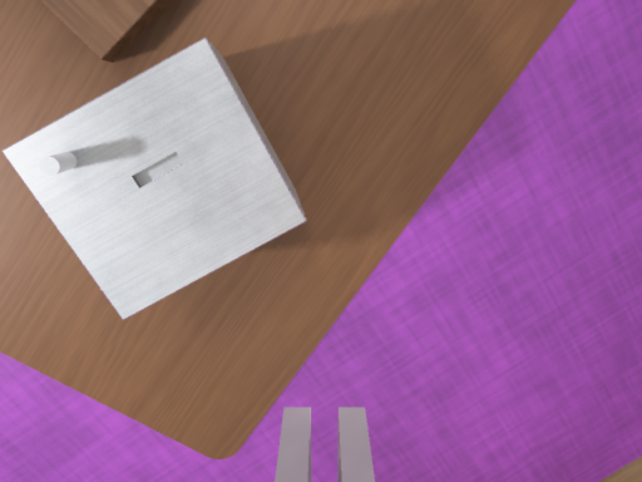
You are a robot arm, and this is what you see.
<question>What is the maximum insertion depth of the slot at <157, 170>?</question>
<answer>3 mm</answer>
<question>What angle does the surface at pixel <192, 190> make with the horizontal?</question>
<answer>0°</answer>
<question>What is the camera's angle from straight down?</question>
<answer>16°</answer>
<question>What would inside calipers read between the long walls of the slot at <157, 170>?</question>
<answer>5 mm</answer>
